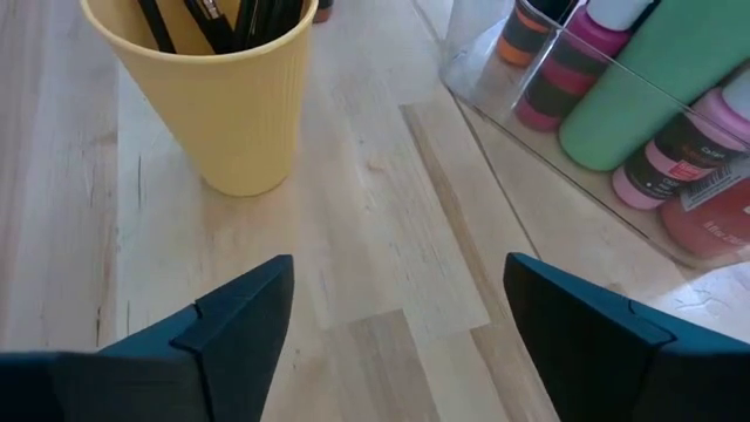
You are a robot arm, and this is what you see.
**To drop the yellow cup out of the shot soonest, which way should the camera pan, right or left?
Options: left | right**
right

**A rangefinder aimed at the bottle at (x=691, y=147) accidentally measured the yellow cup instead. Is the resulting reading for the bottle at (x=691, y=147) too high or too low?
Options: too high | too low**
too low

**If this picture were projected onto a screen, which side would the yellow cup be on for the audience in front: right or left?
Options: left | right**
left

**Which direction, left or right, would a camera pan that heads toward the bottle at (x=691, y=147)?
Options: right | left**
right

**Rotating the image by a full turn, which half holds the bottle at (x=691, y=147), right or left?
Options: left | right**
right

**Towing the yellow cup and the bottle at (x=691, y=147) away from the lens together, is the bottle at (x=691, y=147) the trailing one?
Options: yes | no**
no

